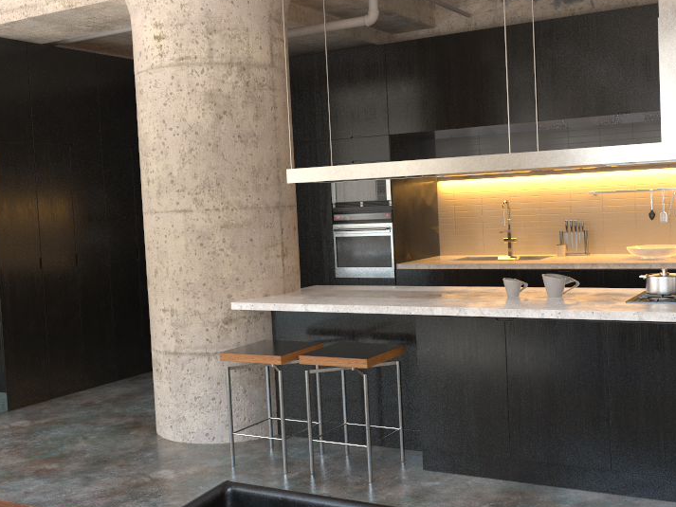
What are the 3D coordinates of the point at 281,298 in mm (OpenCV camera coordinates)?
(-373, 293, 5582)

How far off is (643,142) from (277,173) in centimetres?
375

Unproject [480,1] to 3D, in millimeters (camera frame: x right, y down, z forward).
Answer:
(1430, -2536, 8360)

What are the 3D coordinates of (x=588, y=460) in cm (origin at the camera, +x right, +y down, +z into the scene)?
(130, 107, 430)

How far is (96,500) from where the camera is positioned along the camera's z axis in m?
4.68

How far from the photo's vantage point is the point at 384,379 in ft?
17.4

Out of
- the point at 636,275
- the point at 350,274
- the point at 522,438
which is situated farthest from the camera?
the point at 350,274

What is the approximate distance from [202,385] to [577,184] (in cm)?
424

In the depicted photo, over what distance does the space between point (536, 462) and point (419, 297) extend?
4.14 feet

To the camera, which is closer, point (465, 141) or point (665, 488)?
point (665, 488)

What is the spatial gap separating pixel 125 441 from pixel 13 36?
3.42m

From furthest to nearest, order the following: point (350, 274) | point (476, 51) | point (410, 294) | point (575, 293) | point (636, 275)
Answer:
point (350, 274)
point (476, 51)
point (636, 275)
point (410, 294)
point (575, 293)

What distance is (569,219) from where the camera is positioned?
804cm

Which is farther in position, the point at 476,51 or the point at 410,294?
the point at 476,51

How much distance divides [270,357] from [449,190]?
14.1 ft

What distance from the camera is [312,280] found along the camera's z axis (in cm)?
846

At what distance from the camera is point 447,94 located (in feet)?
24.7

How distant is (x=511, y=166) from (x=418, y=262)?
11.1ft

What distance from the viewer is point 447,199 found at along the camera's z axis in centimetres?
870

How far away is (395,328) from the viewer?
5.23 metres

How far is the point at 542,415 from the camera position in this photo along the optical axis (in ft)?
14.5

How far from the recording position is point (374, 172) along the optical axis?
5089 mm

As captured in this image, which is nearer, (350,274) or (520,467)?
(520,467)
